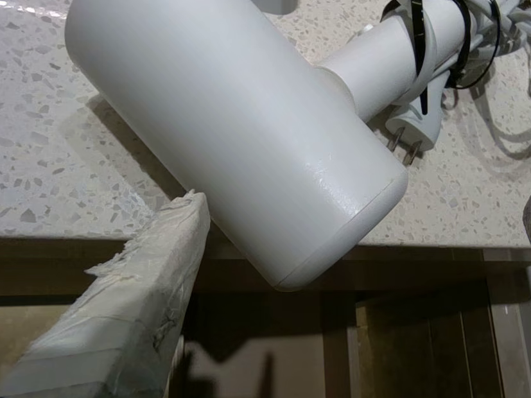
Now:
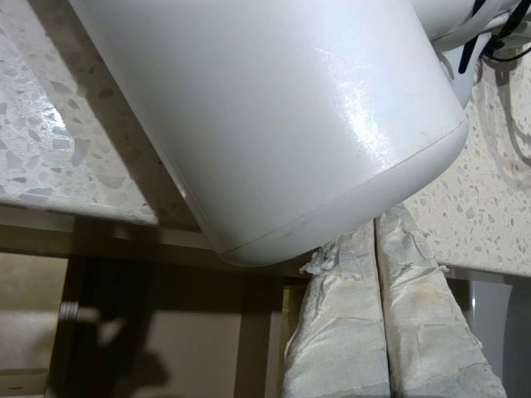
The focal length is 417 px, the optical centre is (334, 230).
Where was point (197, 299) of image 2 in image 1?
[282, 324]
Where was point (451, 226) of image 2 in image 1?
[436, 215]
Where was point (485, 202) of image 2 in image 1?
[467, 192]
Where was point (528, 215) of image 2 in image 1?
[515, 196]
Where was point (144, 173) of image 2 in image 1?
hidden
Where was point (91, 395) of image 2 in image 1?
out of view
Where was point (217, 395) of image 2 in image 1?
out of view
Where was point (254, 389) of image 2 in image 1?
out of view
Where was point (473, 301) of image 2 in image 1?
out of view
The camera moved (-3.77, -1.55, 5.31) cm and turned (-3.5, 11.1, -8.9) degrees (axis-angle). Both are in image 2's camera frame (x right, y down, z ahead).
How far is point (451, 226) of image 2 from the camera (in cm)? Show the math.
Match in image 1: (436, 215)
Lens distortion: small
With the camera's turn undone = (436, 215) rotated by (3.5, -11.1, 8.9) degrees = (357, 200)
Parallax in x = 357 - 451 = -94 px
Pixels from centre = 357 - 334 = 23 px
Depth = (focal length * move right - pixels from centre * move ahead) / parallax = (417 * (-3.77) - 23 * 5.31) / (-94) = (-1572.09 - 122.13) / (-94) = -1694.22 / (-94) = 18.0 cm
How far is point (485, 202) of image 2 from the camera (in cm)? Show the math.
Match in image 1: (467, 192)
Lens distortion: small
With the camera's turn undone = (467, 192) rotated by (3.5, -11.1, 8.9) degrees = (389, 183)
Parallax in x = 389 - 485 = -96 px
Pixels from centre = 389 - 334 = 55 px
Depth = (focal length * move right - pixels from centre * move ahead) / parallax = (417 * (-3.77) - 55 * 5.31) / (-96) = (-1572.09 - 292.05) / (-96) = -1864.14 / (-96) = 19.4 cm
